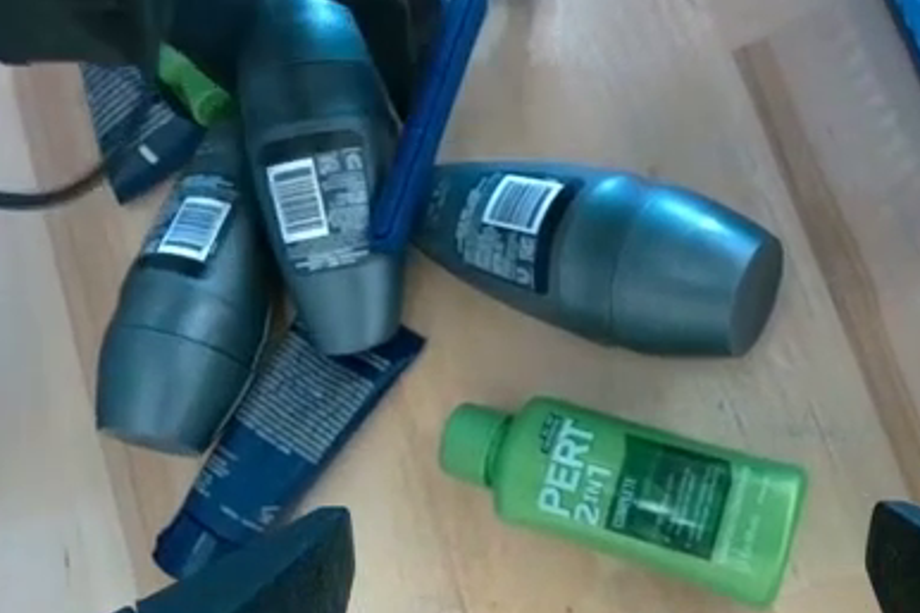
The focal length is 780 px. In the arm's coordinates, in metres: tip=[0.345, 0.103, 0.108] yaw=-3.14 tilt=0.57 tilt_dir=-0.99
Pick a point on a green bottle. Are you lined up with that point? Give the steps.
Green bottle: at (680, 504)
Where the gripper would land: (717, 529)
Offset right in the picture ≈ -0.009 m
Offset up in the picture ≈ 0.006 m
Picture right, in the arm's axes = (cos(yaw), sin(yaw)) = (cos(-3.14), sin(-3.14)) = (-1.000, -0.002)
Picture up, in the arm's axes = (-sin(yaw), cos(yaw)) = (0.002, -1.000)
Move = offset right × picture right + offset up × picture up = -0.009 × (-1.000, -0.002) + 0.006 × (0.002, -1.000) = (0.009, -0.006) m
Goal = tip + move = (0.345, 0.103) + (0.009, -0.006) = (0.354, 0.097) m
Length of the move = √(0.009² + (-0.006)²) = 0.011 m
Lined up (within 0.02 m)? 0.011 < 0.02, so yes
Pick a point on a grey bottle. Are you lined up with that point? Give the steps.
Grey bottle: at (604, 251)
Where the gripper would land: (717, 529)
Offset right in the picture ≈ -0.025 m
Offset up in the picture ≈ 0.069 m
Picture right, in the arm's axes = (cos(yaw), sin(yaw)) = (cos(-3.14), sin(-3.14)) = (-1.000, -0.002)
Picture up, in the arm's axes = (-sin(yaw), cos(yaw)) = (0.002, -1.000)
Move = offset right × picture right + offset up × picture up = -0.025 × (-1.000, -0.002) + 0.069 × (0.002, -1.000) = (0.025, -0.069) m
Goal = tip + move = (0.345, 0.103) + (0.025, -0.069) = (0.370, 0.034) m
Length of the move = √(0.025² + (-0.069)²) = 0.073 m
Lined up (within 0.02 m)? 0.073 ≥ 0.02, so no
